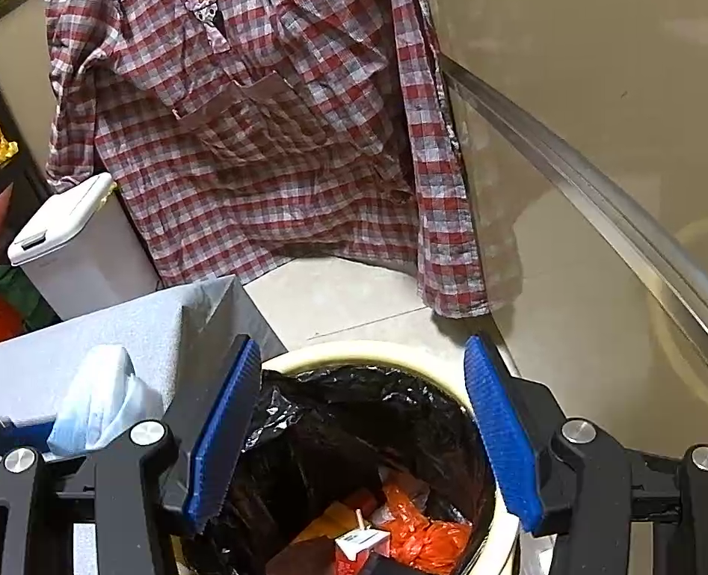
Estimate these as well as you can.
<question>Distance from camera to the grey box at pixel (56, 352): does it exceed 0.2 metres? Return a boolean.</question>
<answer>true</answer>
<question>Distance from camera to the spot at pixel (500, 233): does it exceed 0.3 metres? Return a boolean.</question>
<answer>true</answer>
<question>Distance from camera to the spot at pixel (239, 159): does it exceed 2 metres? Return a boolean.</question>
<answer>false</answer>
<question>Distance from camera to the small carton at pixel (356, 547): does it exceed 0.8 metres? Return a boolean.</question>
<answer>false</answer>
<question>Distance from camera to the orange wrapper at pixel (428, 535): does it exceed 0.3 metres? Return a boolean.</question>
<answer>true</answer>
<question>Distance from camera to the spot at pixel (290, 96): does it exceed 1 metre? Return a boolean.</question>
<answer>false</answer>
